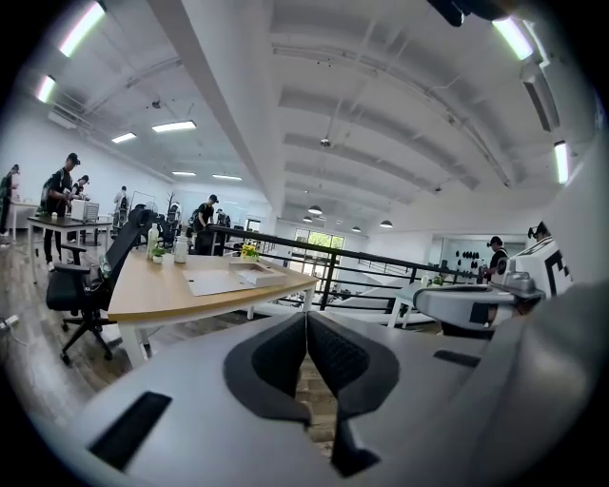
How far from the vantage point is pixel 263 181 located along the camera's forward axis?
2.96m

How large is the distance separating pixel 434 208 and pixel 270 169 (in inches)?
243.63

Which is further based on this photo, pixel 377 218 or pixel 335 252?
pixel 377 218

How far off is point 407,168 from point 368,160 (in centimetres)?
131.0

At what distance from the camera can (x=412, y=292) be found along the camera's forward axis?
3.745 ft

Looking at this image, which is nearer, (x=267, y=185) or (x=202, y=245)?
(x=202, y=245)

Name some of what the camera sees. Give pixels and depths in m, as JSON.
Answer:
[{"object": "box", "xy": [262, 277], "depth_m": 0.720}, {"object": "folder", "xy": [214, 282], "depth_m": 0.624}]

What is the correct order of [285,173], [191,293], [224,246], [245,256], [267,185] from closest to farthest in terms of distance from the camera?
[191,293] → [245,256] → [224,246] → [267,185] → [285,173]

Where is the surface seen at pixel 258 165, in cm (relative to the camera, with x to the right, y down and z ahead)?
(-86.7, -141.7, 238.1)

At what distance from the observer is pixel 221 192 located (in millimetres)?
5134

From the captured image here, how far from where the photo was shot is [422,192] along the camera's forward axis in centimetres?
461.4

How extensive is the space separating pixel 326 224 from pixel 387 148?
12.399 ft

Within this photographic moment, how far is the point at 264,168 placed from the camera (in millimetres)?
2756

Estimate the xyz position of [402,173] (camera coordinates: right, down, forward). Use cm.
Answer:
(312.5, -224.1, 384.1)

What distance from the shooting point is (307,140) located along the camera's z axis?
348.3 cm

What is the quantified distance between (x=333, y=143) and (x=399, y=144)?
167.4cm

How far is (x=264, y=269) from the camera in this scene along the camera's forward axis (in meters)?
0.95

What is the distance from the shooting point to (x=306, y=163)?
182.67 inches
